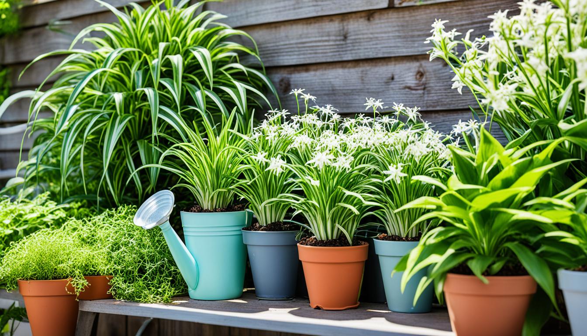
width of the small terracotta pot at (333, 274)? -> 0.12m
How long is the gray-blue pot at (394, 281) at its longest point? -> 0.14m
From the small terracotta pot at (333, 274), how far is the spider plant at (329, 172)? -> 0.18m
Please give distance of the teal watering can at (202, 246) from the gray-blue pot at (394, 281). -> 0.38m
